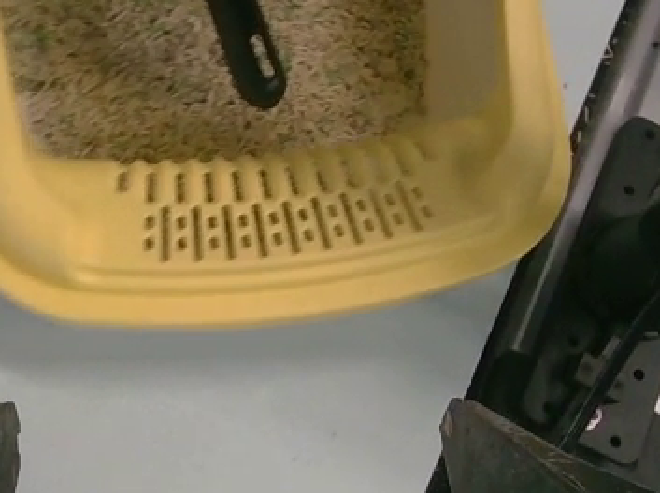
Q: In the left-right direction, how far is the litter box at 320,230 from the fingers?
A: 3.6 centimeters right
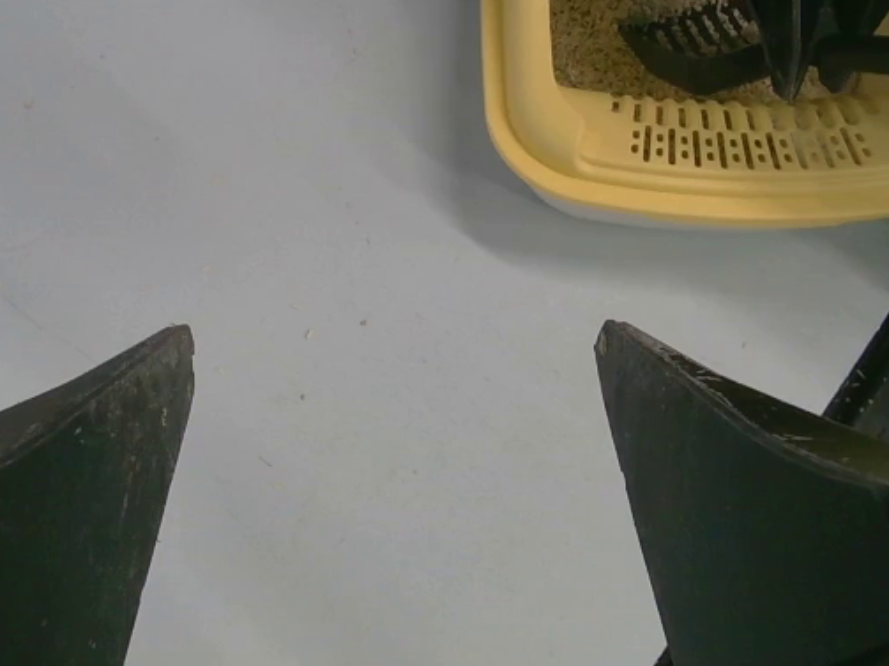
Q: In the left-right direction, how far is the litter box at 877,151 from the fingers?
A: 24.0 centimeters right
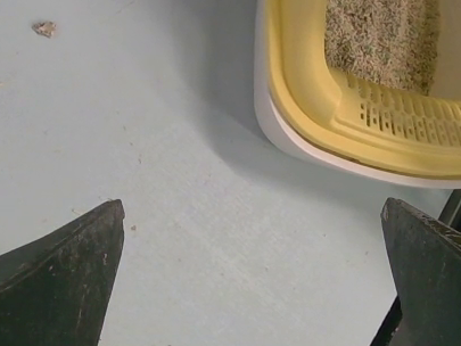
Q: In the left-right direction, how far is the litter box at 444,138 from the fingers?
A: 17.1 centimeters right
